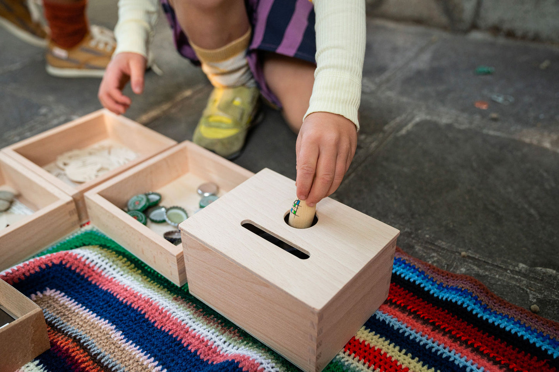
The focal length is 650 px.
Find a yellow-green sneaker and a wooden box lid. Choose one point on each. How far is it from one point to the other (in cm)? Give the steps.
Yellow-green sneaker: pixel (227, 120), depth ≈ 106.9 cm
Wooden box lid: pixel (317, 240), depth ≈ 73.8 cm
Offset across the image ≈ 21.3 cm
Depth offset = 106.9 - 73.8 = 33.1 cm
Straight-line distance = √(offset across the image² + depth offset²) = √(21.3² + 33.1²) = 39.4 cm
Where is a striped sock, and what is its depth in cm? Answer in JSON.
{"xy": [227, 63], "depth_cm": 105.1}
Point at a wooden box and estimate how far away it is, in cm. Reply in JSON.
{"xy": [174, 192], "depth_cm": 96.2}
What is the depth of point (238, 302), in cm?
75.3
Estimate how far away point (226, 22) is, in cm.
97.5
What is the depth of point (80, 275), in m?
0.83
